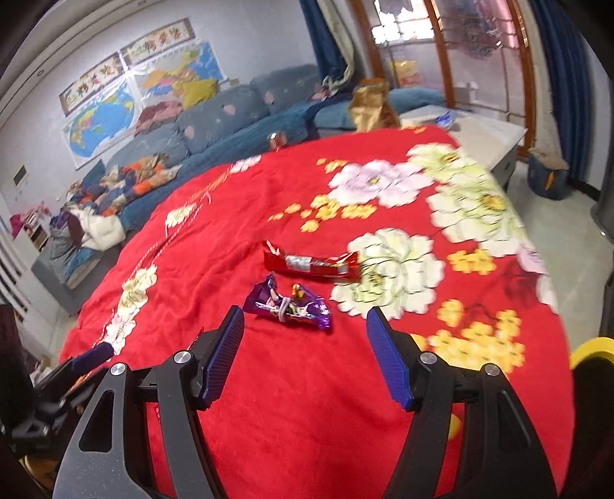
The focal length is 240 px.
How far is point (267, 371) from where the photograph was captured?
182mm

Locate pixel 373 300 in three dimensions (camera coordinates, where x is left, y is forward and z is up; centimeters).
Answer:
(-6.2, 20.6, -4.4)

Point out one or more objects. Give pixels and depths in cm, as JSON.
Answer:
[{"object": "cloth", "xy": [307, 422], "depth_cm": 14.1}]

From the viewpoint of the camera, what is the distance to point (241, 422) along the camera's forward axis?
0.495 feet

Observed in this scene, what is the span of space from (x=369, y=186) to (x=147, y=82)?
2.881 metres

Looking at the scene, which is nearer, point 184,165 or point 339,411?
point 339,411

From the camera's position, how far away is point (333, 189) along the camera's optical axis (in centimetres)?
36.1

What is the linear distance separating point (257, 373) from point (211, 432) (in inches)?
2.85

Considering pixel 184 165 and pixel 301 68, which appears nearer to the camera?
pixel 184 165

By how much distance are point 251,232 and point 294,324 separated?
6.25 inches

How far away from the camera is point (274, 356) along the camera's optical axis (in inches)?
7.58

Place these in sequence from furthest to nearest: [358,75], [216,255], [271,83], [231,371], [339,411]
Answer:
[271,83]
[358,75]
[216,255]
[231,371]
[339,411]

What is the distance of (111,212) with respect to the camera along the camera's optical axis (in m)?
1.474

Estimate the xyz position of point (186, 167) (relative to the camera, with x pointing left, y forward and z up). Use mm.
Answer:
(966, 1663, 692)

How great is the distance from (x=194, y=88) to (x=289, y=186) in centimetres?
262.6

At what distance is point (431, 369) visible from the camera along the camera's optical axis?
65 millimetres

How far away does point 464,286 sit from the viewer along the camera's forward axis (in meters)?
0.174

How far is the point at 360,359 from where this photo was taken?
0.167m
